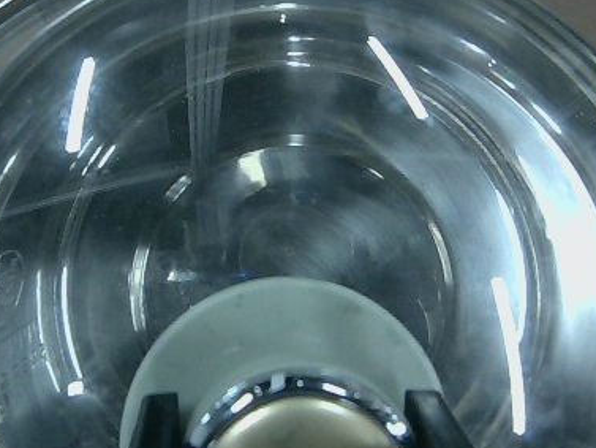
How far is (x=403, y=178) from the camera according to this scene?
0.264m

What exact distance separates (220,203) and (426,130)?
0.079 meters

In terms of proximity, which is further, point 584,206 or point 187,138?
point 187,138

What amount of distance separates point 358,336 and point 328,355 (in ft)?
0.034

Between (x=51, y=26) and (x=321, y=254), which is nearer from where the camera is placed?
(x=51, y=26)

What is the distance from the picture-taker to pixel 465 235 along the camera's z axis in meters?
0.266

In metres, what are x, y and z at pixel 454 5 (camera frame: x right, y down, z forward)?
(0.045, -0.062, 0.208)

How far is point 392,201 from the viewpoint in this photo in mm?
270

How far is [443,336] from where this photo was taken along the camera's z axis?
28.6cm

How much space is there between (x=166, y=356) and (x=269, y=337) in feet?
0.079

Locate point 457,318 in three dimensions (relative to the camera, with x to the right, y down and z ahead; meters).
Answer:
(0.059, 0.035, 0.282)

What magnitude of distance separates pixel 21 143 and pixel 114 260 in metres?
0.064

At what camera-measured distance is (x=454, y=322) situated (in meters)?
0.283

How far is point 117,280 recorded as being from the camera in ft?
0.876

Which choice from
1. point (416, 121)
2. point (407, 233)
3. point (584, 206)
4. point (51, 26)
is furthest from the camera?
point (407, 233)

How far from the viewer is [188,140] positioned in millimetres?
251

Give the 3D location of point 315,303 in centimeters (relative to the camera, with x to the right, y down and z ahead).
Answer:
(0.4, 1.9, 17.6)

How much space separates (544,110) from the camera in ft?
0.703

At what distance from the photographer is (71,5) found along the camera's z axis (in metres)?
0.196

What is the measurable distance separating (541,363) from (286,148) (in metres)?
0.111

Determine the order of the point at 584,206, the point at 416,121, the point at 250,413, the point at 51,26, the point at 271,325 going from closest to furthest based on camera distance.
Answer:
the point at 250,413
the point at 271,325
the point at 51,26
the point at 584,206
the point at 416,121
